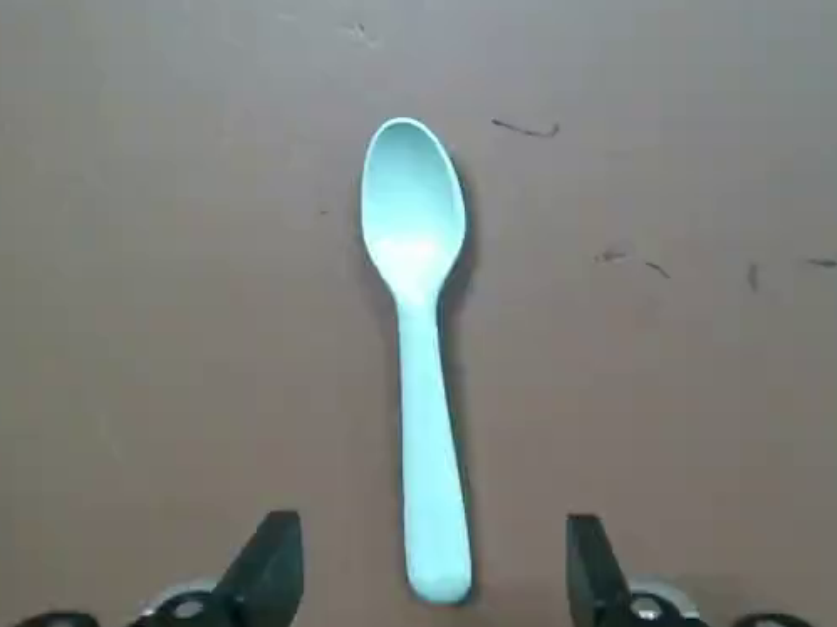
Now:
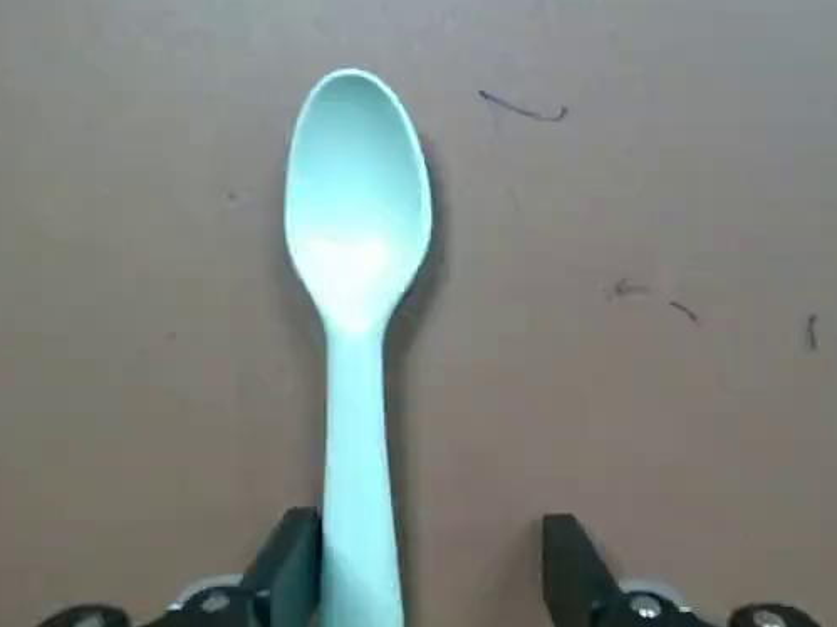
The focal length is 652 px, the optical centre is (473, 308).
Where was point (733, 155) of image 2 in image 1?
[686, 149]
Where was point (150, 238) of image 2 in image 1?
[268, 250]
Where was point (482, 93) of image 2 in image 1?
[494, 120]
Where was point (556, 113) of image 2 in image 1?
[550, 129]
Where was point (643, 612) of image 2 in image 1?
on the gripper
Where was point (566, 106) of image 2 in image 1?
[557, 123]
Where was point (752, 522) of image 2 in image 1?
[721, 422]
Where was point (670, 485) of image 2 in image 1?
[657, 399]
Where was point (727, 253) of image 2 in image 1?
[686, 224]
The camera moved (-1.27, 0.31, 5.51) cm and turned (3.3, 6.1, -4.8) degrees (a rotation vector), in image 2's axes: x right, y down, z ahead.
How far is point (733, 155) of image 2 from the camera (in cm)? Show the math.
In image 1: (686, 149)
Lens distortion: small
Corrected for the turn = (686, 149) rotated by (-3.3, -6.1, 4.8) degrees = (620, 207)
Parallax in x = 620 - 733 = -113 px
Pixels from centre = 620 - 473 = 147 px
Depth = (focal length * move right - pixels from centre * move ahead) / parallax = (652 * (-1.27) - 147 * 5.51) / (-113) = (-828.04 - 809.97) / (-113) = -1638.01 / (-113) = 14.5 cm
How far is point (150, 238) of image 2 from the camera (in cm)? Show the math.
In image 1: (268, 250)
Lens distortion: small
Corrected for the turn = (268, 250) rotated by (-3.3, -6.1, 4.8) degrees = (194, 266)
Parallax in x = 194 - 150 = 44 px
Pixels from centre = 194 - 473 = -279 px
Depth = (focal length * move right - pixels from centre * move ahead) / parallax = (652 * (-1.27) - (-279) * 5.51) / 44 = (-828.04 - (-1537.29)) / 44 = 709.25 / 44 = 16.1 cm
